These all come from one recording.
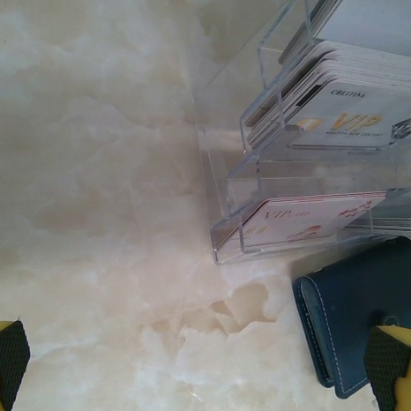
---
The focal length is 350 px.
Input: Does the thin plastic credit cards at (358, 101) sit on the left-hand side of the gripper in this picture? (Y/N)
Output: N
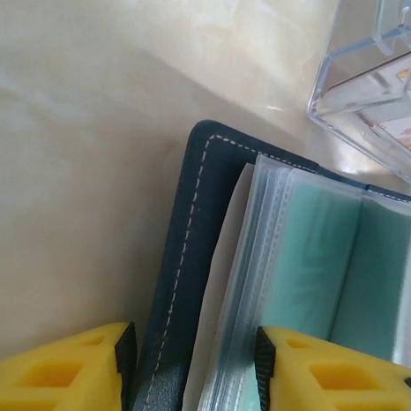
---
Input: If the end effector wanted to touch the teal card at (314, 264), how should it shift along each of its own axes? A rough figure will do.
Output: 4 cm to the right; 1 cm up; 3 cm forward
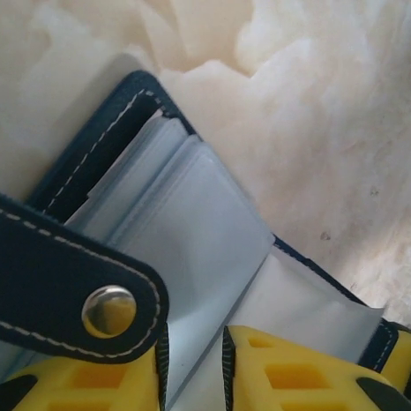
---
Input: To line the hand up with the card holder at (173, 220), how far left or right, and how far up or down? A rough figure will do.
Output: 1 cm to the left; 3 cm up
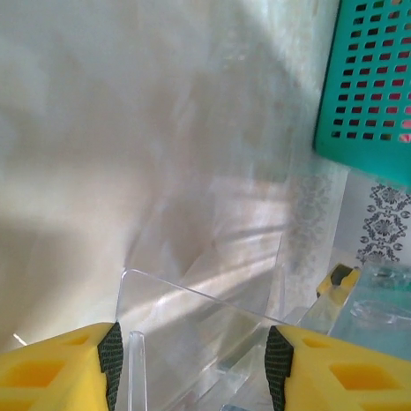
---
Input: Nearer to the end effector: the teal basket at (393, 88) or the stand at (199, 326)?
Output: The stand
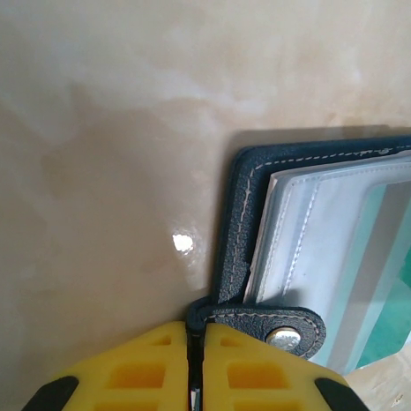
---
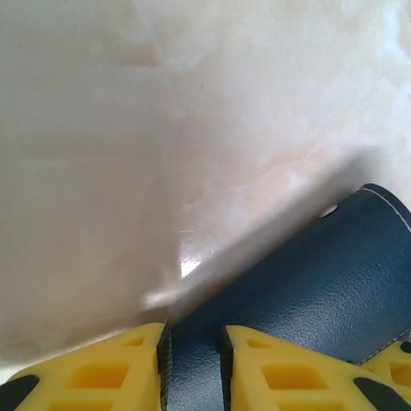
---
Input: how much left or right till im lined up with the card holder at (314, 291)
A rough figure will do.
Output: 3 cm to the right
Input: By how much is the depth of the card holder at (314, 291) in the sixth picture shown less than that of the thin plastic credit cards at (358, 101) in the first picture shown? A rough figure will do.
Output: 4 cm
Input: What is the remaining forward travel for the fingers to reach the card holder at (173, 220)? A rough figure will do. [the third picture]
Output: About 1 cm
